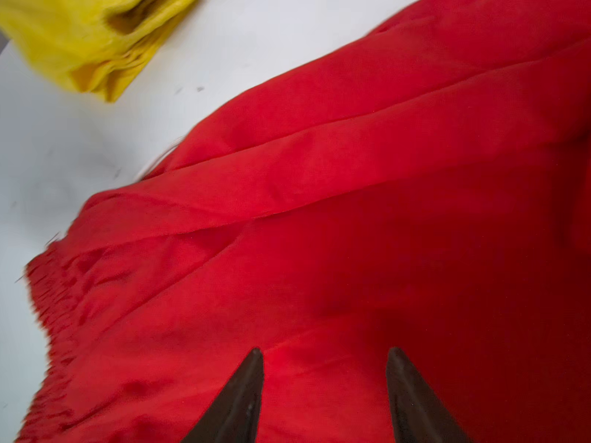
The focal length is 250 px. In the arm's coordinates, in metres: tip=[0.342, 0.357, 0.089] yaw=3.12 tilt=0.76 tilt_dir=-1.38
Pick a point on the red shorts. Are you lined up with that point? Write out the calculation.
Red shorts: pixel (395, 230)
Going straight down, the gripper lands at: (341, 337)
Gap right in the picture: about 0.035 m
Gap up in the picture: about 0.058 m
Picture right, in the arm's axes = (cos(yaw), sin(yaw)) = (cos(3.12), sin(3.12)) = (-1.000, 0.022)
Picture up, in the arm's axes = (-sin(yaw), cos(yaw)) = (-0.022, -1.000)
Move = gap right * picture right + gap up * picture up = 0.035 * (-1.000, 0.022) + 0.058 * (-0.022, -1.000) = (-0.036, -0.057) m
New position = tip + move = (0.342, 0.357) + (-0.036, -0.057) = (0.306, 0.300) m
Distance to move = sqrt((-0.036)^2 + (-0.057)^2) = 0.067 m
Lined up (within 0.02 m)? 0.067 >= 0.02, so no
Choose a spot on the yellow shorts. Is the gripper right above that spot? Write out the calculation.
Yellow shorts: pixel (87, 42)
Going straight down, the gripper lands at: (341, 337)
Gap right in the picture: about -0.243 m
Gap up in the picture: about 0.247 m
Picture right, in the arm's axes = (cos(yaw), sin(yaw)) = (cos(3.12), sin(3.12)) = (-1.000, 0.022)
Picture up, in the arm's axes = (-sin(yaw), cos(yaw)) = (-0.022, -1.000)
Move = gap right * picture right + gap up * picture up = -0.243 * (-1.000, 0.022) + 0.247 * (-0.022, -1.000) = (0.238, -0.252) m
New position = tip + move = (0.342, 0.357) + (0.238, -0.252) = (0.580, 0.105) m
Distance to move = sqrt(0.238^2 + (-0.252)^2) = 0.347 m
Lined up (within 0.02 m)? 0.347 >= 0.02, so no
